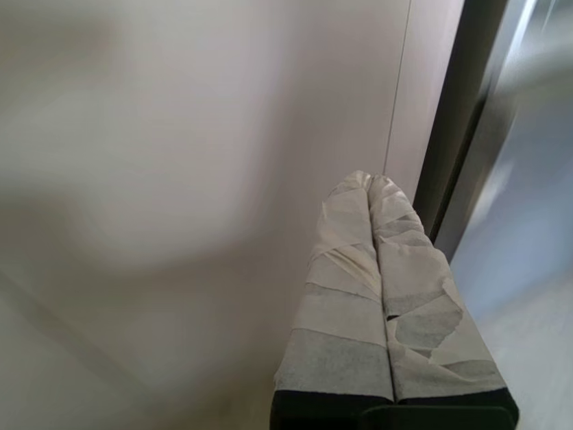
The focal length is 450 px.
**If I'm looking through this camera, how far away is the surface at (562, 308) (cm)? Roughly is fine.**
118 centimeters.

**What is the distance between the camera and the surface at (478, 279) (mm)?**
812 millimeters.

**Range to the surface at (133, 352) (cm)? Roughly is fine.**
67 centimeters.

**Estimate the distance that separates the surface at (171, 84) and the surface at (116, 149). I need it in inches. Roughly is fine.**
3 inches.

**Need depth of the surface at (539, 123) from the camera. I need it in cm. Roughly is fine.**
52 centimeters.

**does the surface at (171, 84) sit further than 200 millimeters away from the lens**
Yes.

